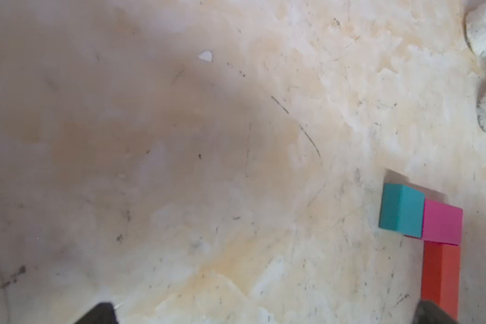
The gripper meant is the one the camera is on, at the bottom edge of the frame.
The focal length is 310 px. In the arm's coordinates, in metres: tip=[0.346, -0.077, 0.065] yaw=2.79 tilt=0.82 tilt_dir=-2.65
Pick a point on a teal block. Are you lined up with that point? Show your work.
Teal block: pixel (402, 202)
Going straight down, the gripper lands at: (193, 275)
Error right in the picture ≈ 0.141 m
Error up in the picture ≈ 0.025 m
Picture right, in the arm's axes = (cos(yaw), sin(yaw)) = (cos(2.79), sin(2.79)) = (-0.939, 0.344)
Picture up, in the arm's axes = (-sin(yaw), cos(yaw)) = (-0.344, -0.939)
Move = error right * picture right + error up * picture up = 0.141 * (-0.939, 0.344) + 0.025 * (-0.344, -0.939) = (-0.141, 0.025) m
New position = tip + move = (0.346, -0.077) + (-0.141, 0.025) = (0.205, -0.052) m
Length of the move = sqrt((-0.141)^2 + 0.025^2) = 0.143 m
Lined up (within 0.02 m)? 0.143 >= 0.02, so no
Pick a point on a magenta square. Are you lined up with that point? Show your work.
Magenta square: pixel (442, 218)
Going straight down, the gripper lands at: (193, 275)
Error right in the picture ≈ 0.194 m
Error up in the picture ≈ 0.012 m
Picture right, in the arm's axes = (cos(yaw), sin(yaw)) = (cos(2.79), sin(2.79)) = (-0.939, 0.344)
Picture up, in the arm's axes = (-sin(yaw), cos(yaw)) = (-0.344, -0.939)
Move = error right * picture right + error up * picture up = 0.194 * (-0.939, 0.344) + 0.012 * (-0.344, -0.939) = (-0.186, 0.055) m
New position = tip + move = (0.346, -0.077) + (-0.186, 0.055) = (0.160, -0.022) m
Length of the move = sqrt((-0.186)^2 + 0.055^2) = 0.194 m
Lined up (within 0.02 m)? 0.194 >= 0.02, so no
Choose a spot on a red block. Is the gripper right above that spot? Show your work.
Red block: pixel (439, 290)
Going straight down, the gripper lands at: (193, 275)
Error right in the picture ≈ 0.191 m
Error up in the picture ≈ -0.039 m
Picture right, in the arm's axes = (cos(yaw), sin(yaw)) = (cos(2.79), sin(2.79)) = (-0.939, 0.344)
Picture up, in the arm's axes = (-sin(yaw), cos(yaw)) = (-0.344, -0.939)
Move = error right * picture right + error up * picture up = 0.191 * (-0.939, 0.344) + (-0.039) * (-0.344, -0.939) = (-0.166, 0.102) m
New position = tip + move = (0.346, -0.077) + (-0.166, 0.102) = (0.180, 0.025) m
Length of the move = sqrt((-0.166)^2 + 0.102^2) = 0.195 m
Lined up (within 0.02 m)? 0.195 >= 0.02, so no
